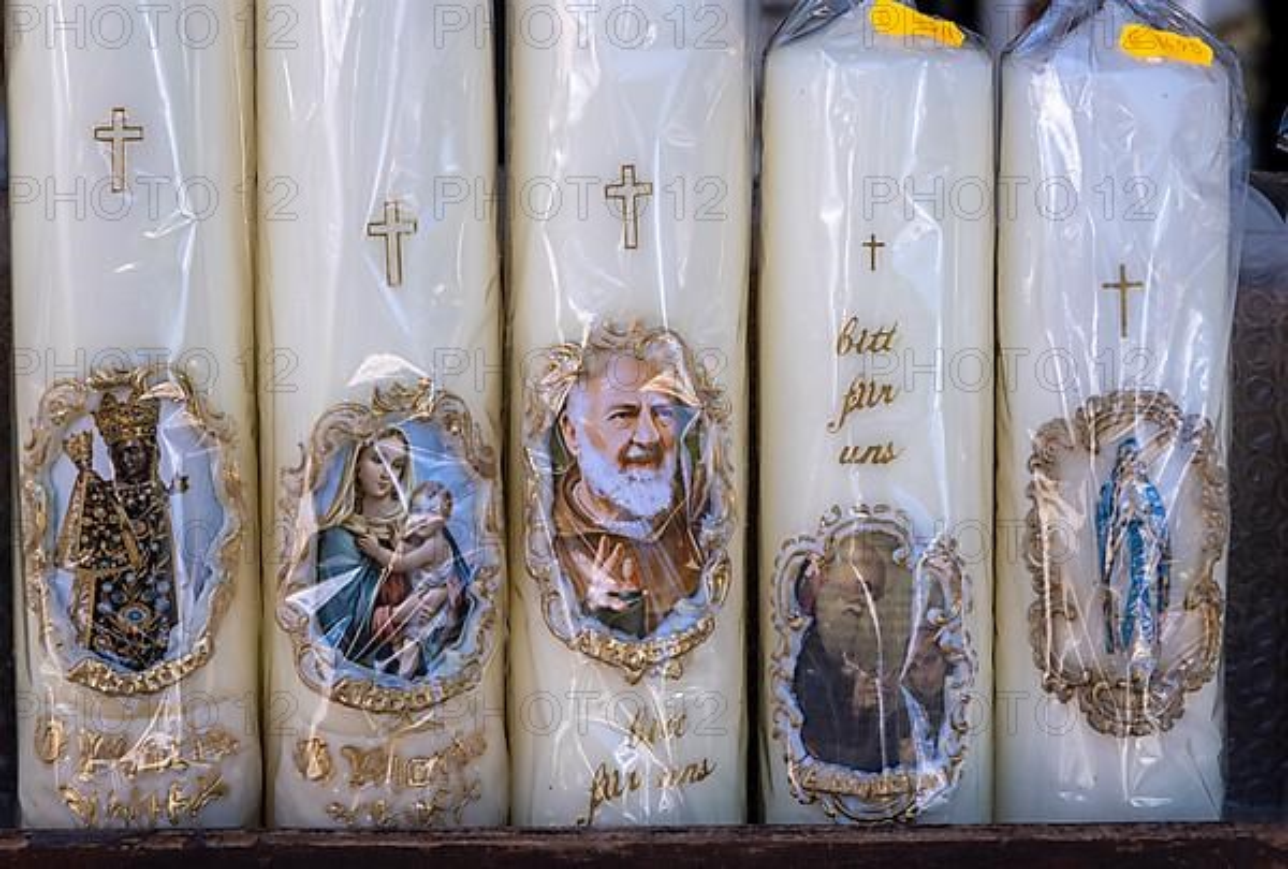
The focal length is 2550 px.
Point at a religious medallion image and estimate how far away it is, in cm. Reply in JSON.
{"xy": [627, 498], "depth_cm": 64.4}
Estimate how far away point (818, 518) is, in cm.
65.9
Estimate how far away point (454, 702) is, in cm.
64.9
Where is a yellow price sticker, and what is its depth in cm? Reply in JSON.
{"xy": [1164, 46], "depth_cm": 66.4}
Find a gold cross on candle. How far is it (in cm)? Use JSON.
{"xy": [630, 200], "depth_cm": 65.2}
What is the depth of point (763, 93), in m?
0.67
